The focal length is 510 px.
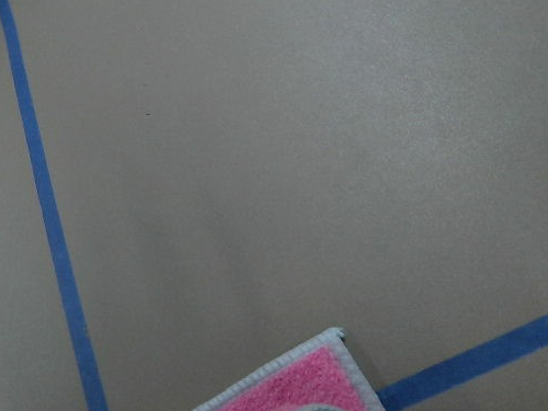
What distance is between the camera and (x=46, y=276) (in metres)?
0.273

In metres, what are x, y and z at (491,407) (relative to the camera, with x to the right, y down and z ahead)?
(0.083, 0.077, 0.198)

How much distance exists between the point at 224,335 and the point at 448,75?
165mm

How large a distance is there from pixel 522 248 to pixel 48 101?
0.281m

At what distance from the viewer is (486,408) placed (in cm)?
19.9

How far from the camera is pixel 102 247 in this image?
270 mm

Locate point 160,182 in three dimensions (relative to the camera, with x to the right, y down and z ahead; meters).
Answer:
(-0.062, -0.013, 0.274)

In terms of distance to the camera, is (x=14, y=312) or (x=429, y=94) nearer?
(x=429, y=94)

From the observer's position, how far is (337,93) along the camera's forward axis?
0.263 metres

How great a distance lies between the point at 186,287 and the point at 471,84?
0.169m

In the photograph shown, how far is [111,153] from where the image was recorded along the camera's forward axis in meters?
0.289

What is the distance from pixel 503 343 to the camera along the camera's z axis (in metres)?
0.204

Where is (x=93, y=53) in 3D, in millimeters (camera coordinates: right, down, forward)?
(-117, -99, 321)

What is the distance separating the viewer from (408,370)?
8.27 inches

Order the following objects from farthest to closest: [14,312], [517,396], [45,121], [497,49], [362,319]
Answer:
[45,121]
[14,312]
[497,49]
[362,319]
[517,396]

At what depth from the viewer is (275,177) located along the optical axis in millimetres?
256

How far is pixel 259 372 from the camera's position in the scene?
223mm

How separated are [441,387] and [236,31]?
0.215 metres

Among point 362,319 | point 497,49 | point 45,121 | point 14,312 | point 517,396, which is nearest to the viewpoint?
point 517,396

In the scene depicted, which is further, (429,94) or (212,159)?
(212,159)

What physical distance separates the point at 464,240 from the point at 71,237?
202 millimetres

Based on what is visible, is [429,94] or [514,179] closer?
[514,179]

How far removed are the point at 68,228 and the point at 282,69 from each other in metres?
0.149
